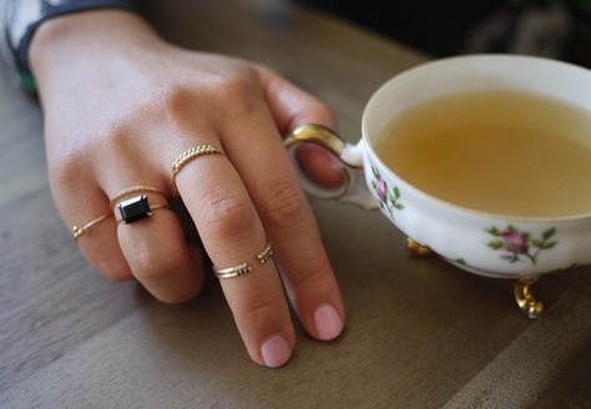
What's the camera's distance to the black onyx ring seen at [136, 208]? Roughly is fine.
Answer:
0.28m
